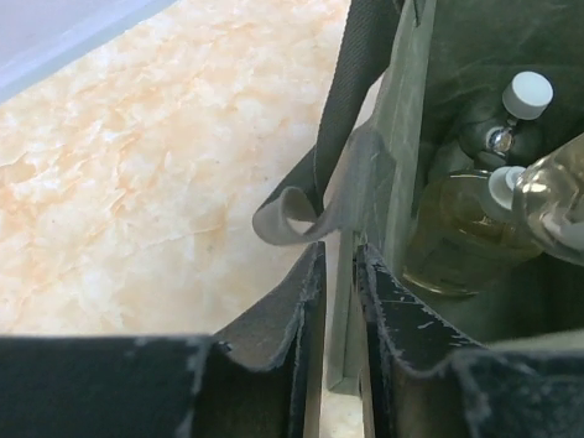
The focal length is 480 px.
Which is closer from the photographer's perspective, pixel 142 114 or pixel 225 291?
pixel 225 291

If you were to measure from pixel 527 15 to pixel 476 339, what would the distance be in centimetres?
26.8

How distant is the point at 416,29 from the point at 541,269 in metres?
0.309

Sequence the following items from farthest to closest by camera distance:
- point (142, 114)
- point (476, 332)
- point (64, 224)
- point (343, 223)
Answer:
point (142, 114) → point (64, 224) → point (476, 332) → point (343, 223)

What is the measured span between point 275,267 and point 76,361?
41.2 cm

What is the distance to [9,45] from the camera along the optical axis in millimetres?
512

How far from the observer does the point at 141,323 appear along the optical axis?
429 mm

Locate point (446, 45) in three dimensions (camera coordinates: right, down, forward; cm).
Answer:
(10.8, -12.2, 32.5)

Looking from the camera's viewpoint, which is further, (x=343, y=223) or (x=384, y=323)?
(x=343, y=223)

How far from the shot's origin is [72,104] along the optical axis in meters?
0.507

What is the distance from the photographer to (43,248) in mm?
452

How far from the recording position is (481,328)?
0.418 metres

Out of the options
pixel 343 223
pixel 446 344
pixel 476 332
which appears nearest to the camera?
pixel 446 344

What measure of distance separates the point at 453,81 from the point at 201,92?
0.269 meters

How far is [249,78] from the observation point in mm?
521

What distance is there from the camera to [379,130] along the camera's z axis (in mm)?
181

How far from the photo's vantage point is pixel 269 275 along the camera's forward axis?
1.456 ft

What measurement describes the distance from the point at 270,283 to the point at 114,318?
0.440ft

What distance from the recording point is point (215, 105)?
19.98 inches

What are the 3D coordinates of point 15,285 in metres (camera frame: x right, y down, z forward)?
(-0.236, 0.056, 0.440)

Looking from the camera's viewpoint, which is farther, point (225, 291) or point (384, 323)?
point (225, 291)

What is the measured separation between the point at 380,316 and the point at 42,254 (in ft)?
1.415

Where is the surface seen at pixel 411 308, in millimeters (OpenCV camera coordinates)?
(23, 17, 93)
